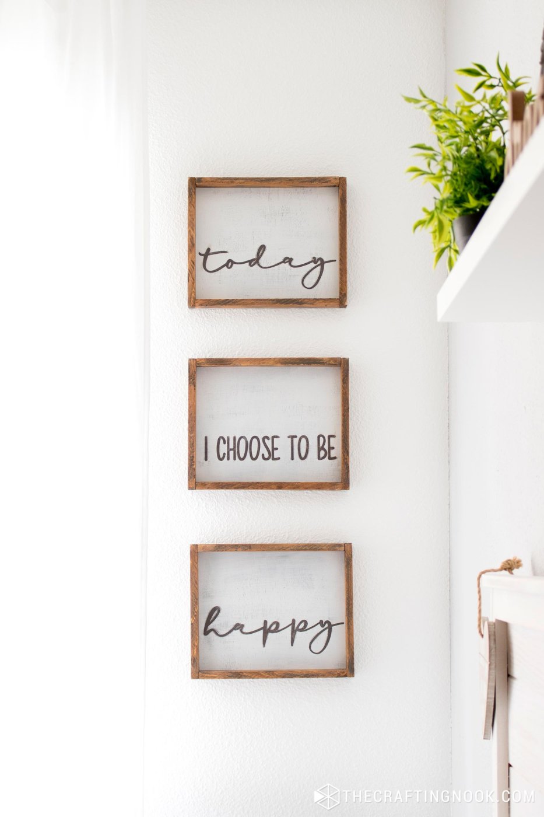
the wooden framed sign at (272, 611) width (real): 28 centimeters.
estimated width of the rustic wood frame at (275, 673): 27 centimeters.
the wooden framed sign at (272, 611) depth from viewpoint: 188 centimeters.
